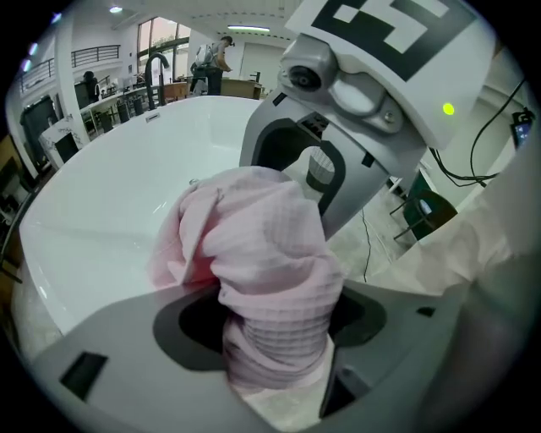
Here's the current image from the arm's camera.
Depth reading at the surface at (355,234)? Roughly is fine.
Around 96 cm
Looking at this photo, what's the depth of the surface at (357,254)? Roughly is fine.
Around 84 cm
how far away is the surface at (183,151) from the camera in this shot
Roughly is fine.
Around 83 cm
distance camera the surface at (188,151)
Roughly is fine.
Around 89 cm
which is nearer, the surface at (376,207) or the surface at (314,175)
The surface at (314,175)
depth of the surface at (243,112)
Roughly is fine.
Around 98 cm
